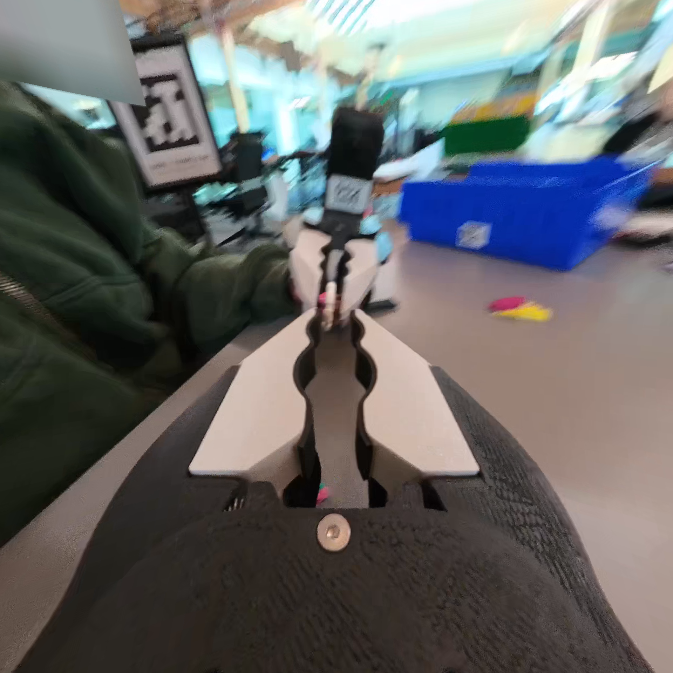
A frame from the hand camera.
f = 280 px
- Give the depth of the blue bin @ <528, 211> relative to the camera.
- 0.36m
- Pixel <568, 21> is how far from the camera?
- 4.20m
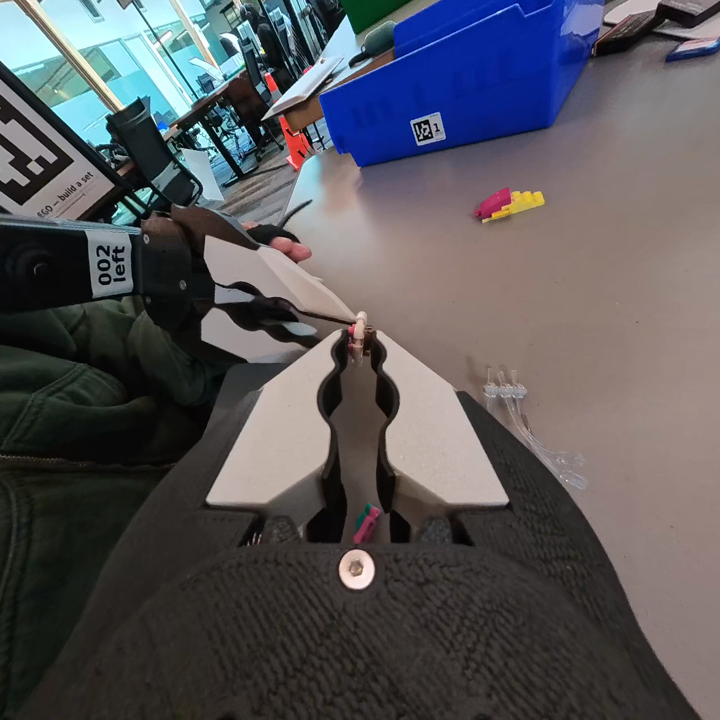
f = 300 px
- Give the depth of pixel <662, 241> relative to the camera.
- 0.19m
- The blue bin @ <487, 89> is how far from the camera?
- 0.31m
